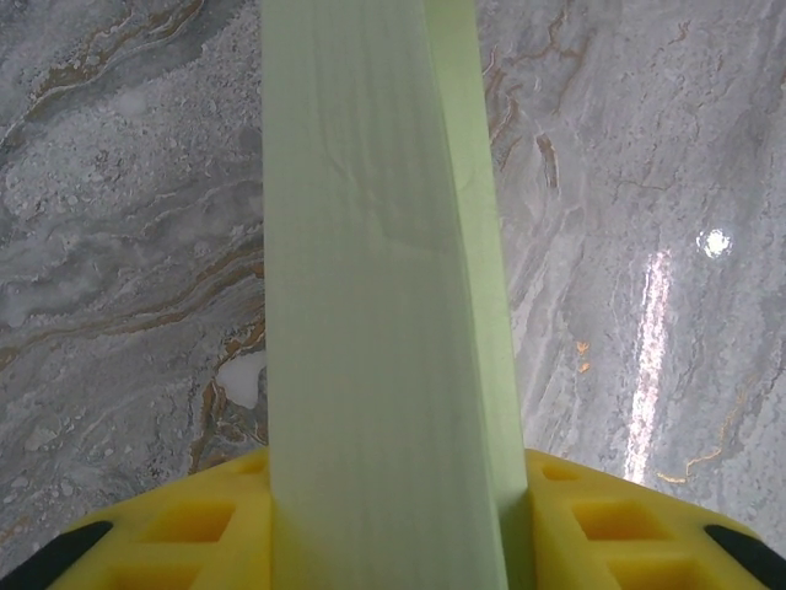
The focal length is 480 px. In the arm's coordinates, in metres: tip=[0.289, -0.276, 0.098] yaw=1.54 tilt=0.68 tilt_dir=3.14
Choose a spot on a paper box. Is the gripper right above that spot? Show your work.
Paper box: pixel (369, 246)
Where the gripper would land: (405, 477)
Gap right in the picture ~ -0.005 m
Gap up in the picture ~ 0.037 m
Picture right, in the arm's axes = (cos(yaw), sin(yaw)) = (cos(1.54), sin(1.54)) = (0.031, 1.000)
Picture up, in the arm's axes = (-sin(yaw), cos(yaw)) = (-1.000, 0.031)
Move = gap right * picture right + gap up * picture up = -0.005 * (0.031, 1.000) + 0.037 * (-1.000, 0.031) = (-0.037, -0.004) m
New position = tip + move = (0.289, -0.276) + (-0.037, -0.004) = (0.252, -0.280) m
Length of the move = sqrt((-0.037)**2 + (-0.004)**2) = 0.037 m
Lined up (within 0.02 m)? 0.037 >= 0.02, so no
